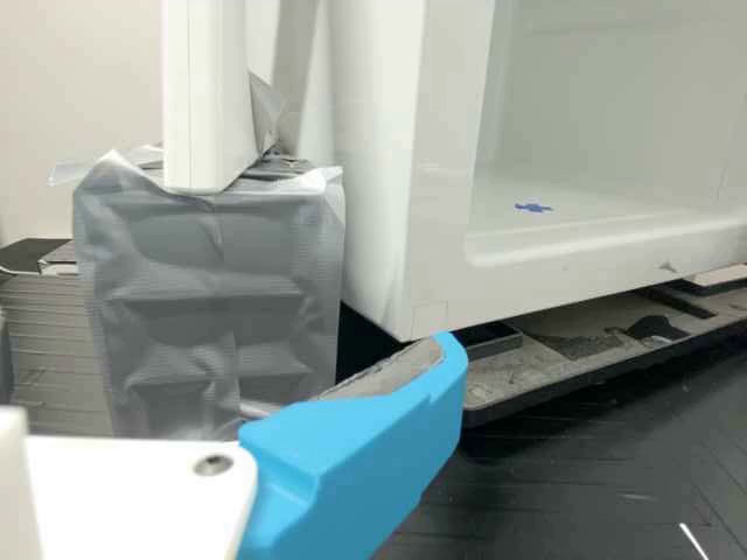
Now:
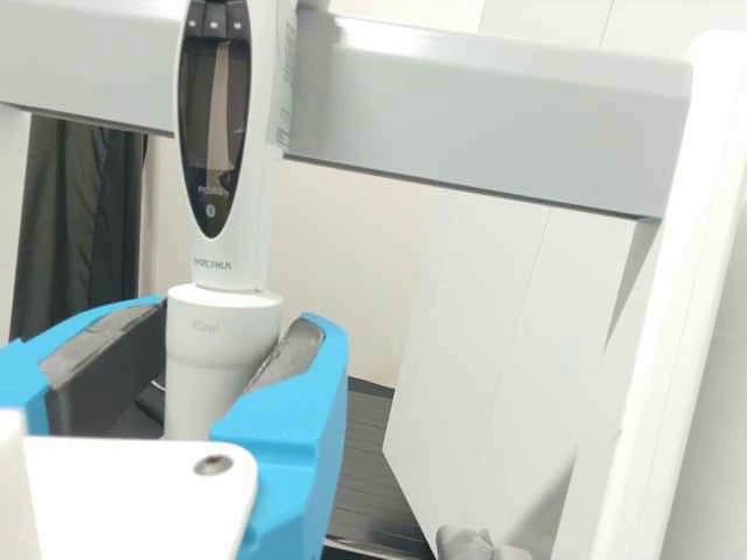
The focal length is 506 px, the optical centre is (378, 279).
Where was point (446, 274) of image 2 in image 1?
out of view
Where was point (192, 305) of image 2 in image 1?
out of view
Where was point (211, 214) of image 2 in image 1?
out of view
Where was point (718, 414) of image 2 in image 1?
out of view
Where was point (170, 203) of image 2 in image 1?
out of view
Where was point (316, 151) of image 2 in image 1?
out of view
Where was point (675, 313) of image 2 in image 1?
out of view
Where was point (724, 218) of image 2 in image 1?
out of view
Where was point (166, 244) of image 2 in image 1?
out of view
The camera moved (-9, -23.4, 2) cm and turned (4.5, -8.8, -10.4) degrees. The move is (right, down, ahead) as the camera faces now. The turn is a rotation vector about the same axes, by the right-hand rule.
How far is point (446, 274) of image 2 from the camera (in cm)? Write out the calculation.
In image 1: out of view, so can't triangulate
Depth by eye ≈ 41.3 cm
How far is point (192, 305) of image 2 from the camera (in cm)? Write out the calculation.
In image 1: out of view, so can't triangulate
Depth by eye ≈ 11.3 cm
